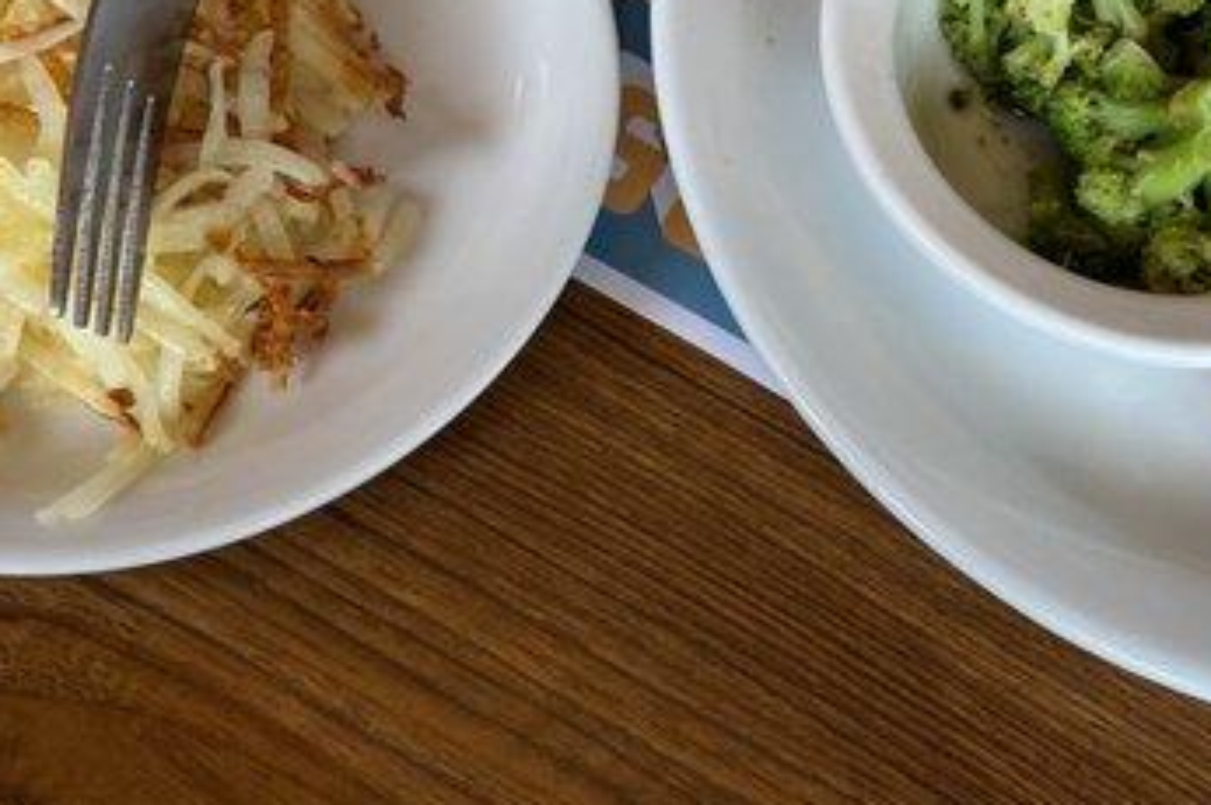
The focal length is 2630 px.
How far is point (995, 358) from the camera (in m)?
0.471
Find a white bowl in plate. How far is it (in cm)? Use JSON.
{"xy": [999, 152], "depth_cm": 48.1}
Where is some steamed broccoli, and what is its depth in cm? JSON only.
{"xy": [1174, 47], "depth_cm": 47.5}
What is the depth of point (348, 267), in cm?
45.9
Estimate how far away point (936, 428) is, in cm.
45.2
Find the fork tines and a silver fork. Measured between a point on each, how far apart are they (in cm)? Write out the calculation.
Fork tines: pixel (106, 204), depth ~ 44.0 cm
Silver fork: pixel (141, 85), depth ~ 44.9 cm
Offset in the image plane ~ 2.1 cm
Depth offset = 44.9 - 44.0 = 0.9 cm
Straight-line distance = sqrt(offset in the image plane**2 + depth offset**2) = sqrt(2.1**2 + 0.9**2) = 2.3 cm
